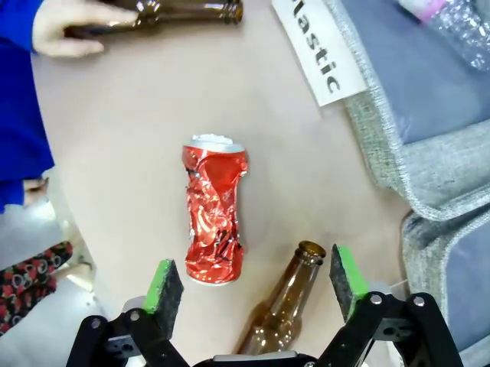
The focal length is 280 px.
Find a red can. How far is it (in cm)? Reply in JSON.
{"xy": [214, 221], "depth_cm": 22.6}
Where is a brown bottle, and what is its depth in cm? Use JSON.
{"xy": [279, 316], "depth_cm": 23.2}
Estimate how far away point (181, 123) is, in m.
0.26
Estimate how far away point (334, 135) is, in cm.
23.8
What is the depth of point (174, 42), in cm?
24.4
